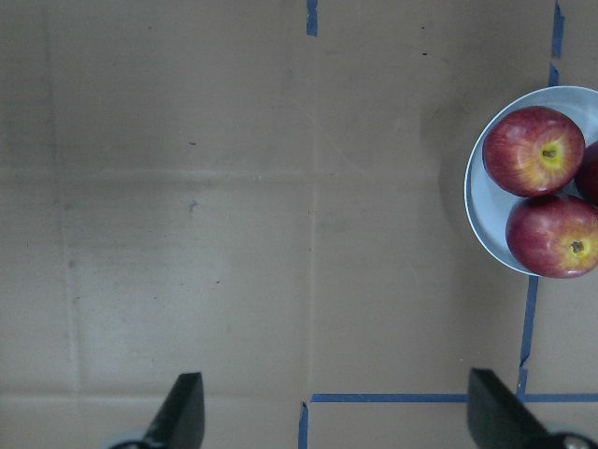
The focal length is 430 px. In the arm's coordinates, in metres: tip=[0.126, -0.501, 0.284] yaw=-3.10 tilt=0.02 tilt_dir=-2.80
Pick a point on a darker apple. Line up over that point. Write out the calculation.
Darker apple: at (584, 173)
Spot straight below the gripper: (308, 255)
Error right in the image ≈ 0.255 m
Error up in the image ≈ 0.076 m
Image right, in the arm's axes = (cos(yaw), sin(yaw)) = (cos(-3.10), sin(-3.10)) = (-0.999, -0.042)
Image up, in the arm's axes = (-sin(yaw), cos(yaw)) = (0.042, -0.999)
Move = error right × image right + error up × image up = 0.255 × (-0.999, -0.042) + 0.076 × (0.042, -0.999) = (-0.252, -0.087) m
Goal = tip + move = (0.126, -0.501) + (-0.252, -0.087) = (-0.126, -0.588) m
Length of the move = √((-0.252)² + (-0.087)²) = 0.267 m
Lined up before moving (within 0.02 m)? 0.267 ≥ 0.02, so no
